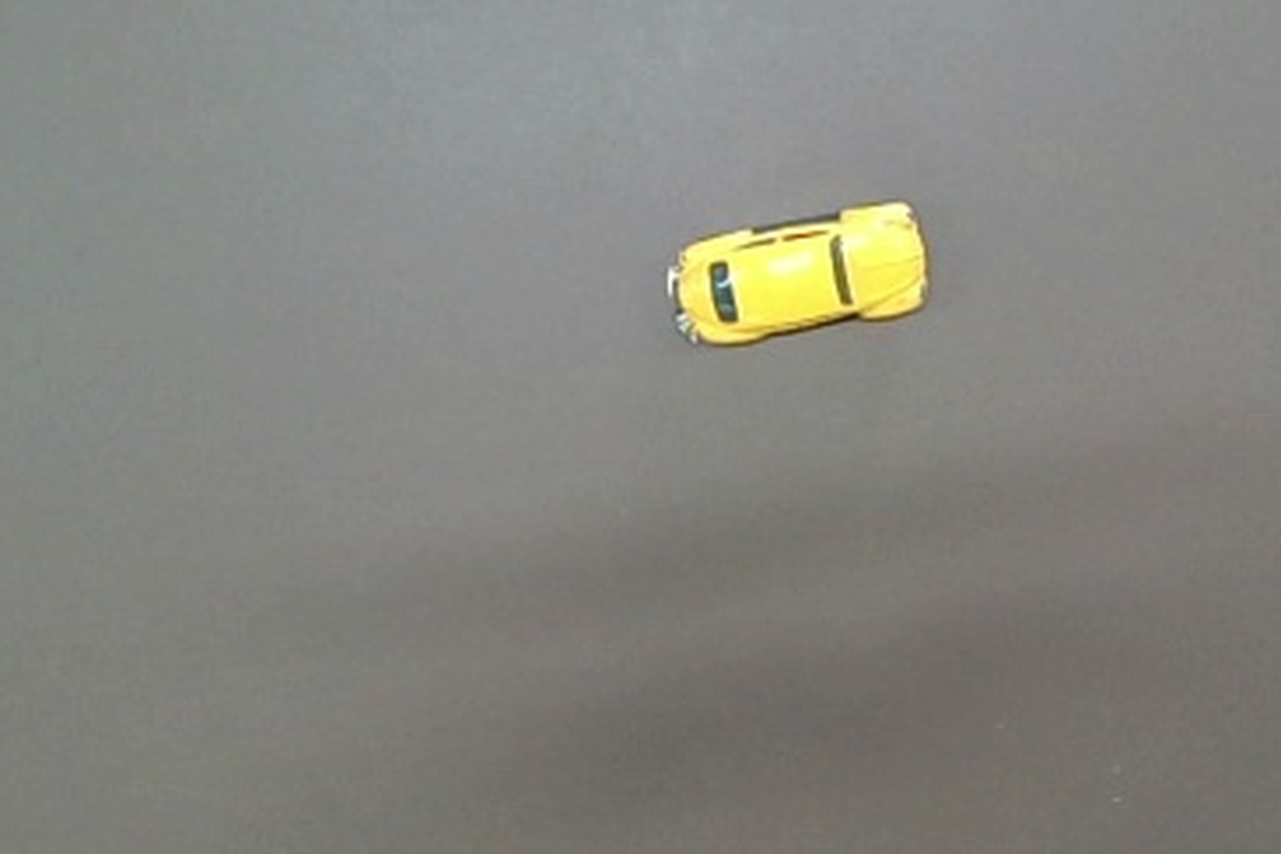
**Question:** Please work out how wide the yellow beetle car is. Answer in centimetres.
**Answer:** 4.5 cm

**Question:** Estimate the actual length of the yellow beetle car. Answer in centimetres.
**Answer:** 11.0 cm

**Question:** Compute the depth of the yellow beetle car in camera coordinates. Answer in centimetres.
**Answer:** 56.4 cm

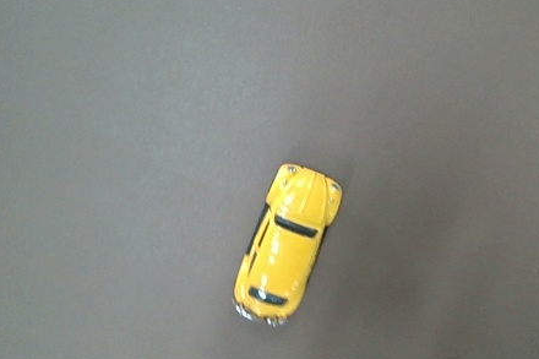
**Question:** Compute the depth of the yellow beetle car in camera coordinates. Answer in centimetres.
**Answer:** 31.2 cm

